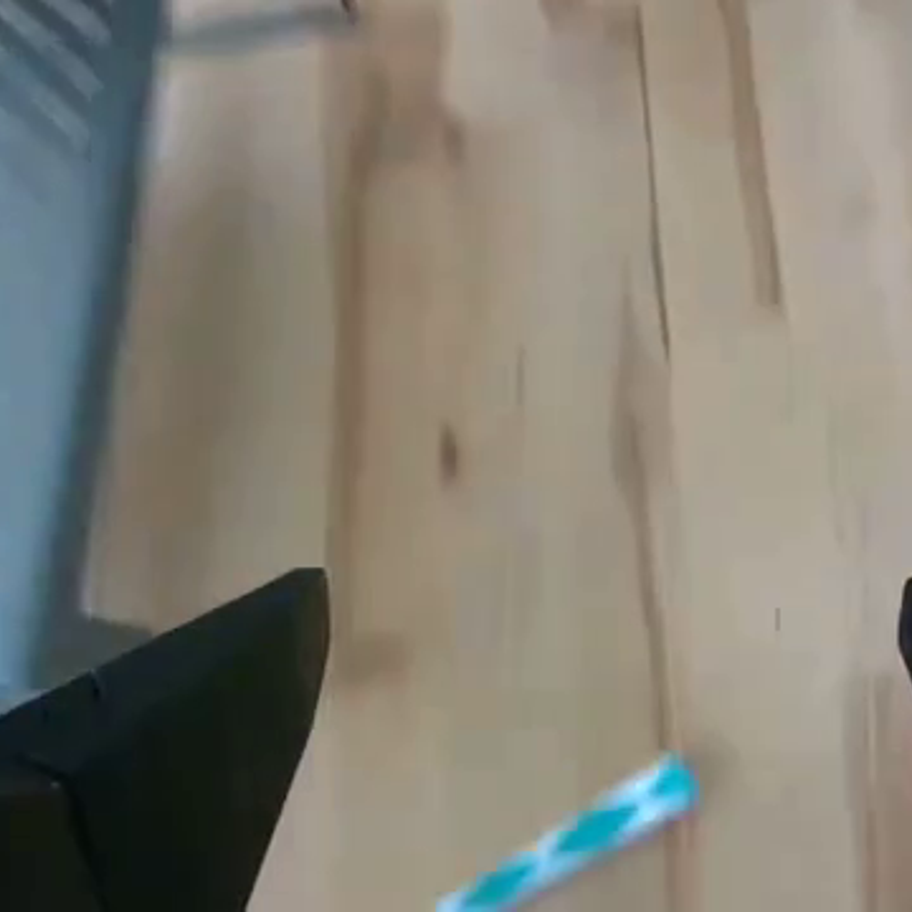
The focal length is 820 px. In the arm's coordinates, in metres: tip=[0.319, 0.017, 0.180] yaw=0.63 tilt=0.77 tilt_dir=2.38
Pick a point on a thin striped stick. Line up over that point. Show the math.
Thin striped stick: pixel (576, 837)
Where the gripper would land: (668, 732)
Gap right in the picture ≈ -0.030 m
Gap up in the picture ≈ -0.031 m
Picture right, in the arm's axes = (cos(yaw), sin(yaw)) = (cos(0.63), sin(0.63)) = (0.808, 0.589)
Picture up, in the arm's axes = (-sin(yaw), cos(yaw)) = (-0.589, 0.808)
Move = gap right × picture right + gap up × picture up = -0.030 × (0.808, 0.589) + (-0.031) × (-0.589, 0.808) = (-0.006, -0.043) m
New position = tip + move = (0.319, 0.017) + (-0.006, -0.043) = (0.313, -0.026) m
Length of the move = √((-0.006)² + (-0.043)²) = 0.043 m
Lined up to begin with (within 0.02 m)? 0.043 ≥ 0.02, so no
